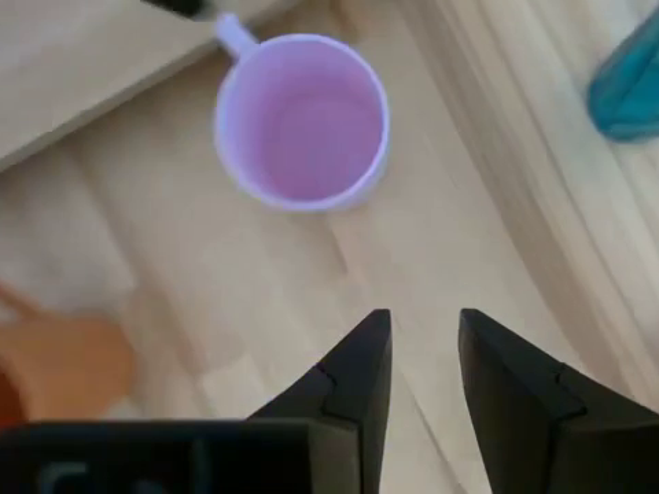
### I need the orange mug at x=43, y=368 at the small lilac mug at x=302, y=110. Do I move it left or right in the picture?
Right.

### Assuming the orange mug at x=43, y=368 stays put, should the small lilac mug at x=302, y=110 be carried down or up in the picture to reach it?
Down.

